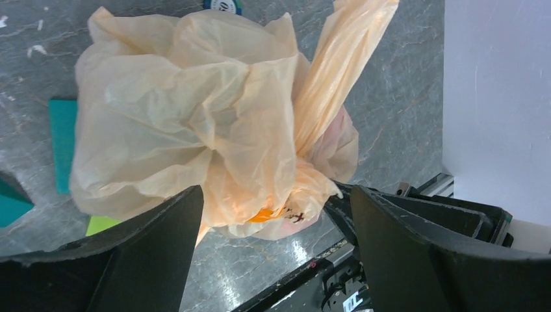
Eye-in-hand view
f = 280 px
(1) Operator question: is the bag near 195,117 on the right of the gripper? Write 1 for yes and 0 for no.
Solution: 0
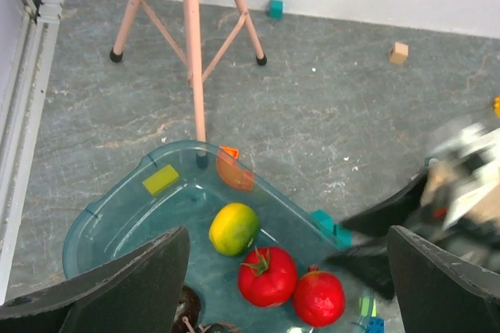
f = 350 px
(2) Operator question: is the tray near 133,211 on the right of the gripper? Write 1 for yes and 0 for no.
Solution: 0
